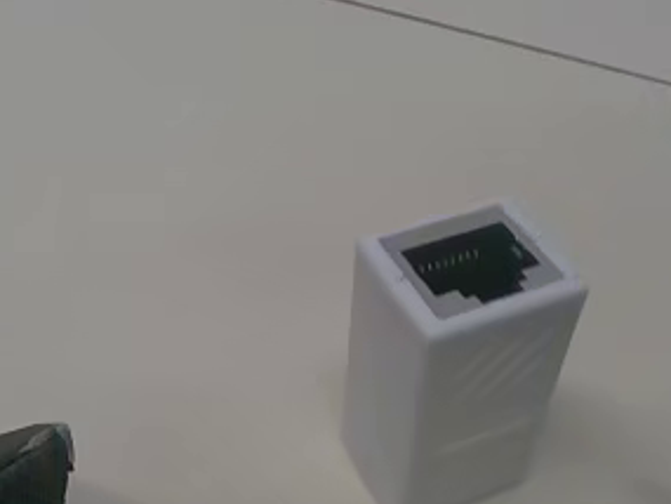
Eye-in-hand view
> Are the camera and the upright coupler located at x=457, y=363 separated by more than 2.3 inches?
Yes.
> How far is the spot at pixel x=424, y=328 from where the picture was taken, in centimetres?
9.5 centimetres.
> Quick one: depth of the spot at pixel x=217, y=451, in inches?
4.9 inches.
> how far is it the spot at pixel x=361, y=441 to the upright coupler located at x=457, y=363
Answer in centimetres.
2.6 centimetres.
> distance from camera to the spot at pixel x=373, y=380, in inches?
4.4 inches.
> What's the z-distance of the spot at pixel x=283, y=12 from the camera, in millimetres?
213 millimetres.
